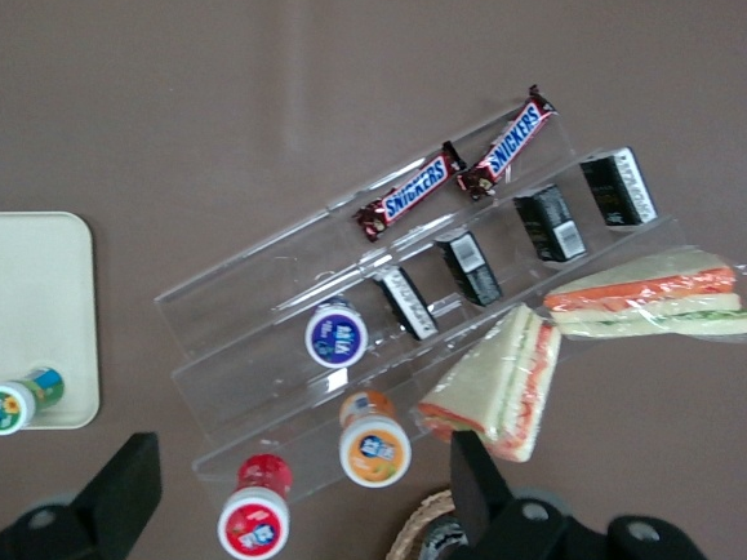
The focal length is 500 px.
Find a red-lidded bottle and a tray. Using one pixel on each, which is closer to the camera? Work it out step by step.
Red-lidded bottle: pixel (256, 521), depth ≈ 39.1 cm
Tray: pixel (0, 278), depth ≈ 60.1 cm
Depths: 39.1 < 60.1
Closer: red-lidded bottle
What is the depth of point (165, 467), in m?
0.624
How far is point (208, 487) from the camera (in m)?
0.611
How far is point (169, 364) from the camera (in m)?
0.616
